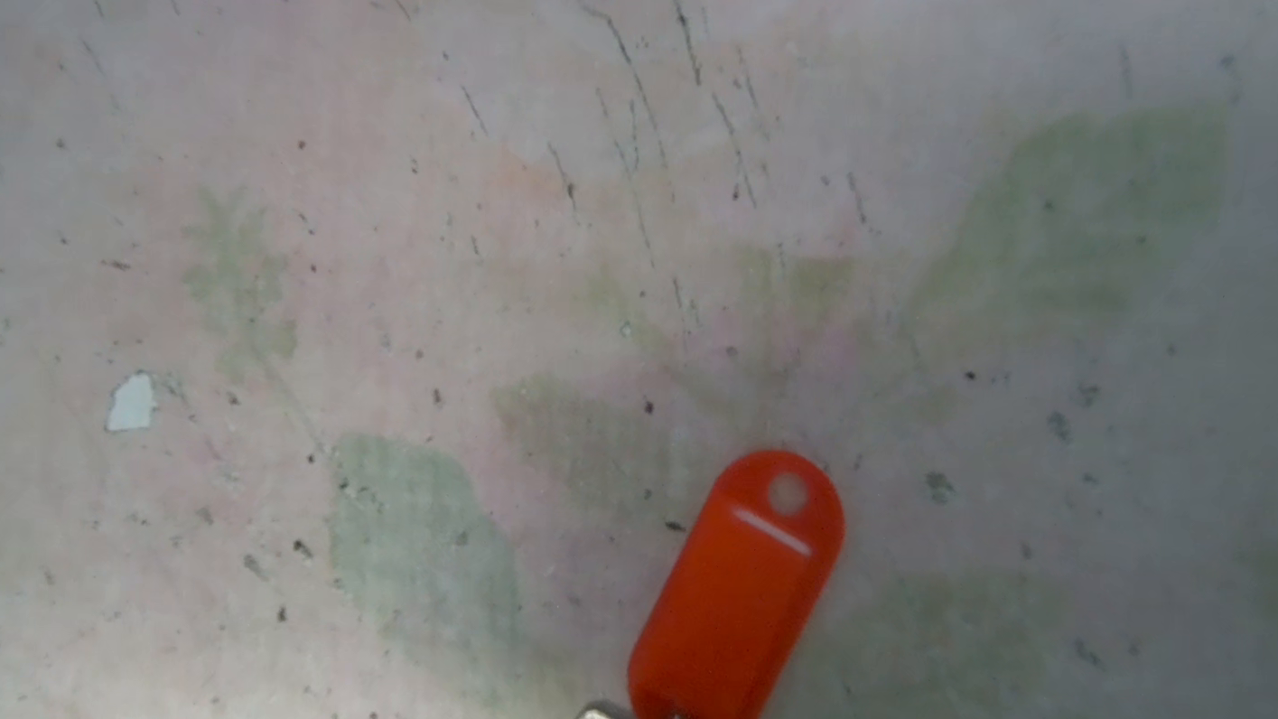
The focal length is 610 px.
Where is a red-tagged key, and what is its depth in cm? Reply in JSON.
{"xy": [759, 555], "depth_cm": 9.5}
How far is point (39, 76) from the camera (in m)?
0.12
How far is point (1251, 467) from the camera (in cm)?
8.9
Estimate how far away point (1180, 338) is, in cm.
9.1
